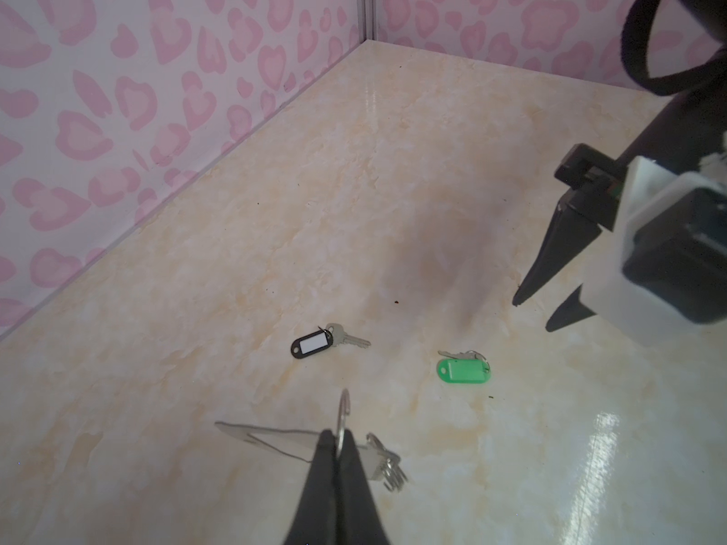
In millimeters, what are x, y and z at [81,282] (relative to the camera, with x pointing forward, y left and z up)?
(405, 412, -13)

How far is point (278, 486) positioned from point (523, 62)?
802mm

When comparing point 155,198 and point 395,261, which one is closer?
point 395,261

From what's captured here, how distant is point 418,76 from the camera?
0.620 m

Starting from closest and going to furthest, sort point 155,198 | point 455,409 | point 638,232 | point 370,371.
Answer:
point 638,232 → point 455,409 → point 370,371 → point 155,198

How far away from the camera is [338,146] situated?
523 millimetres

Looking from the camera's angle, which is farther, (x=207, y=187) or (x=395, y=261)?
(x=207, y=187)

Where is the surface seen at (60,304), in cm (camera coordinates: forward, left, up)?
(38.6, 42.5, -4.2)

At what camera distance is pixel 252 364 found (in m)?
0.330

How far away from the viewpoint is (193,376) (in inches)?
12.81

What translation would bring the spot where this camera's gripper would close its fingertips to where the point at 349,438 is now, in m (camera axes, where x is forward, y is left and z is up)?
(-0.004, -0.006, 0.005)

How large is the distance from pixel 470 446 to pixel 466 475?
0.022m

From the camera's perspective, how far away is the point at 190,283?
392 mm

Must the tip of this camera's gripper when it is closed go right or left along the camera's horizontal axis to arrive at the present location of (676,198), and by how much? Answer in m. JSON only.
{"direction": "right", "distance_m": 0.127}

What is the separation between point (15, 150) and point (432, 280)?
0.526m

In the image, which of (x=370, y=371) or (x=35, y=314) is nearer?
(x=370, y=371)

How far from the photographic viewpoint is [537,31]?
612 millimetres

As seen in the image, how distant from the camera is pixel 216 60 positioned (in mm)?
488

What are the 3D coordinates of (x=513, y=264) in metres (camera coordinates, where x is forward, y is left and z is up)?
(0.381, -0.174, 0.009)

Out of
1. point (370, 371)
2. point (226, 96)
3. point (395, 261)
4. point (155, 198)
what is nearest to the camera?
point (370, 371)

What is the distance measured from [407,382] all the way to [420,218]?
20.9 centimetres

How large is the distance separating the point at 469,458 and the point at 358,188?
0.346 metres

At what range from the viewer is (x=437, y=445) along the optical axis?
0.284 metres

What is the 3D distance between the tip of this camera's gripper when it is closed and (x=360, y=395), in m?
0.225

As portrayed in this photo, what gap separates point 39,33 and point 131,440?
1.435 ft

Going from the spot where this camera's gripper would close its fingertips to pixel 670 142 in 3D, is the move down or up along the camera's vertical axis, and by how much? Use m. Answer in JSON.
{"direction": "up", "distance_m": 0.114}

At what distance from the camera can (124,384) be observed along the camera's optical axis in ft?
1.062
